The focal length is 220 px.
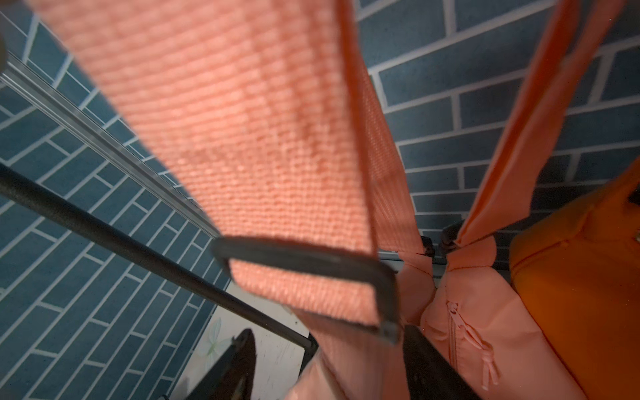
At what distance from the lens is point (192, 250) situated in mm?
615

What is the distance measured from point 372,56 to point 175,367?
753 millimetres

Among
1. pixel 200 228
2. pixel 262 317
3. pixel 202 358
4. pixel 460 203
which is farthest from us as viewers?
pixel 200 228

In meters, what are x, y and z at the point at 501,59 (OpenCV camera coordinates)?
(0.136, -0.105, 0.171)

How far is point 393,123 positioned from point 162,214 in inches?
22.90

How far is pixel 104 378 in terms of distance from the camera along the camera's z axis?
0.461 metres

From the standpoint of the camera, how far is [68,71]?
35.1 cm

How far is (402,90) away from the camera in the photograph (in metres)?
0.211

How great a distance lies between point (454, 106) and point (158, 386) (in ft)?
2.572

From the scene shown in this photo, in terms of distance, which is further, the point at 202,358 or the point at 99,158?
the point at 202,358

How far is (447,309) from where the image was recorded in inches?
10.03

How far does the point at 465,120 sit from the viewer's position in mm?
213

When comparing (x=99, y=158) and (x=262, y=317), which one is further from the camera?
(x=99, y=158)

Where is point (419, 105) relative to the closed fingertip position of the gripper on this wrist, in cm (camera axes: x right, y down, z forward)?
(9.2, -14.2, 12.2)

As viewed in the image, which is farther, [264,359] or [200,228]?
[200,228]

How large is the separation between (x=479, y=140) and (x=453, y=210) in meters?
0.108

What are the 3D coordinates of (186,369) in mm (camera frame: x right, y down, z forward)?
(-319, 353, 526)

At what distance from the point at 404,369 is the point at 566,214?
163 millimetres

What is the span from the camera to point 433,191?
29.3cm

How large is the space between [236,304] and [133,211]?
408 mm

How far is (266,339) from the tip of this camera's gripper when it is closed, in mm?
454

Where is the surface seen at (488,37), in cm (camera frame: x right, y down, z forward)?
(12.1, -11.6, 16.4)

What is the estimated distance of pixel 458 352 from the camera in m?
0.241

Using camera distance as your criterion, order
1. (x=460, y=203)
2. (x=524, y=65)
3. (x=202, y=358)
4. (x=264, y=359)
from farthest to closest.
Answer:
1. (x=202, y=358)
2. (x=264, y=359)
3. (x=460, y=203)
4. (x=524, y=65)

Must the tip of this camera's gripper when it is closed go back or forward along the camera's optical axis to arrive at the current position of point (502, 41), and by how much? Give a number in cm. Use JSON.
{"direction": "forward", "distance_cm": 6.8}

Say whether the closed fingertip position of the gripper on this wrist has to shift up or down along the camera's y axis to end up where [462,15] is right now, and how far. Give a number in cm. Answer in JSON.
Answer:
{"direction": "up", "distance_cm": 17.8}

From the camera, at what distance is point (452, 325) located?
252 millimetres
